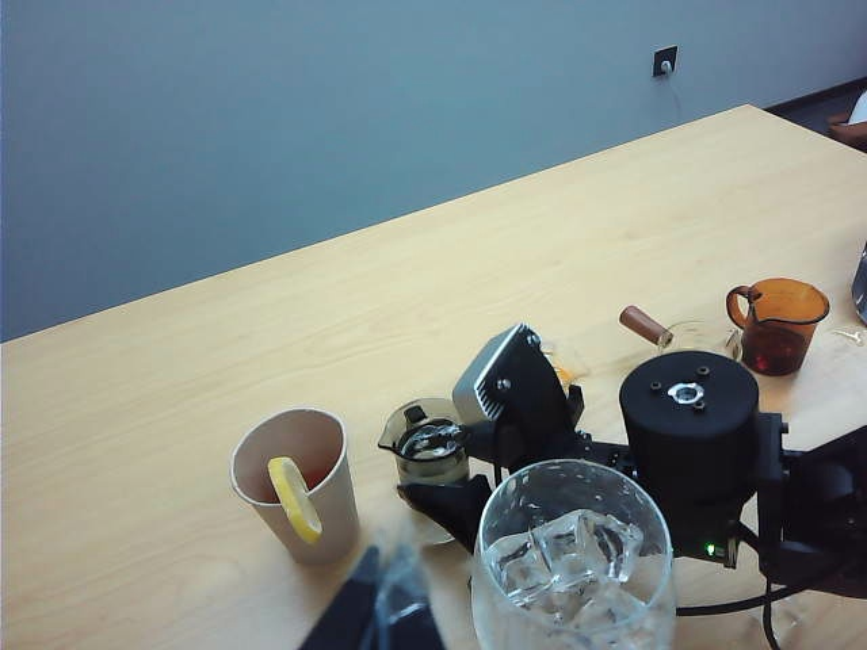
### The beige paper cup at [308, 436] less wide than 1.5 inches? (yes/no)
no

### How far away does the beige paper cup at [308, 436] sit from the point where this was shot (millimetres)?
I'd say 427 millimetres.

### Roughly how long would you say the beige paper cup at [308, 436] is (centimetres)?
Around 10.5 centimetres, longest side.

